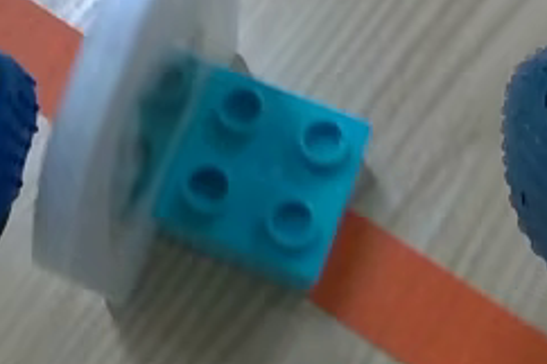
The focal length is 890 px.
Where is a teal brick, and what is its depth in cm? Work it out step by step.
Pixel: (263, 172)
Endpoints: (206, 254), (273, 86)
Span in pixels = √((273 - 206)² + (254 - 86)²) = 181 px
Actual span ≈ 3.5 cm
Depth = focal length × actual span / span in pixels = 890 × 3.5 / 181 = 17.2 cm
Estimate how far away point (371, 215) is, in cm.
18.4
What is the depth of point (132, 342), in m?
0.181
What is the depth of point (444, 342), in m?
0.173
